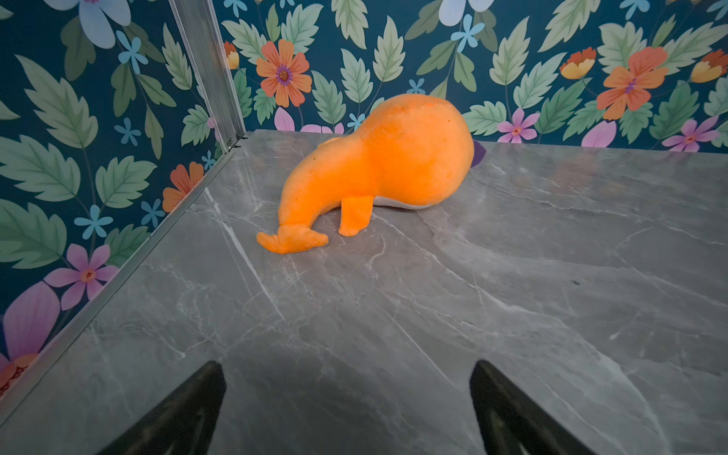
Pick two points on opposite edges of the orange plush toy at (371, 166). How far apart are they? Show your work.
Actual span ≈ 18.7 cm
Edge pixels: (280, 202), (468, 129)
Apparent span = sqrt((468 - 280)^2 + (202 - 129)^2) = 202 px
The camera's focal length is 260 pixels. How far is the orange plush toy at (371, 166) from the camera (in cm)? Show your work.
Distance from the camera = focal length * actual span / apparent span = 260 * 18.7 / 202 = 24.1 cm
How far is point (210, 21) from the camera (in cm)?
36.7
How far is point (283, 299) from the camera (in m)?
0.208
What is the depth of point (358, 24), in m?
0.346
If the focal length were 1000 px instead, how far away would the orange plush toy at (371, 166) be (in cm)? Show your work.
Distance from the camera = focal length * actual span / apparent span = 1000 * 18.7 / 202 = 92.6 cm
